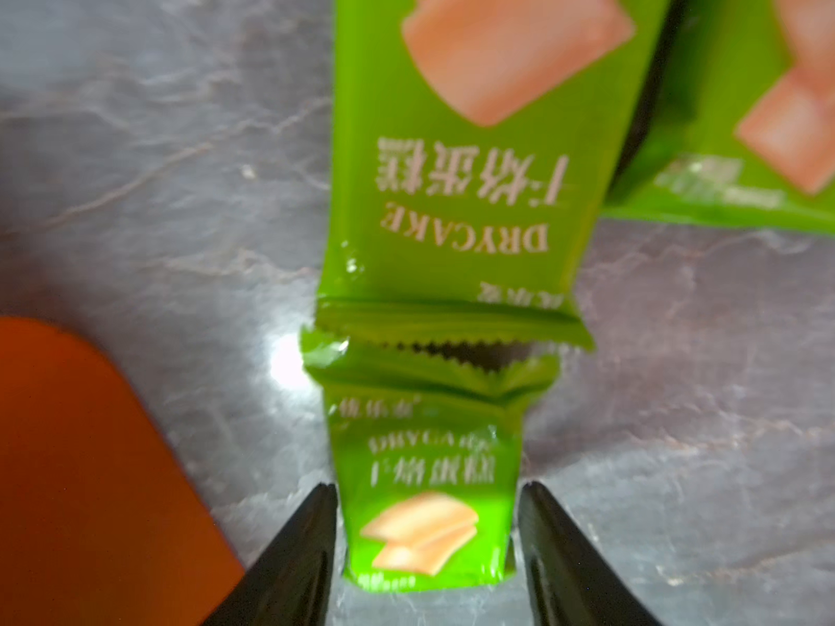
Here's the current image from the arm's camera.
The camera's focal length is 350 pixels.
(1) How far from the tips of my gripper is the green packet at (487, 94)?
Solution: 0.091 m
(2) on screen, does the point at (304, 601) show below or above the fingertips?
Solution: below
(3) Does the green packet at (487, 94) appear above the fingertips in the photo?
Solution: yes
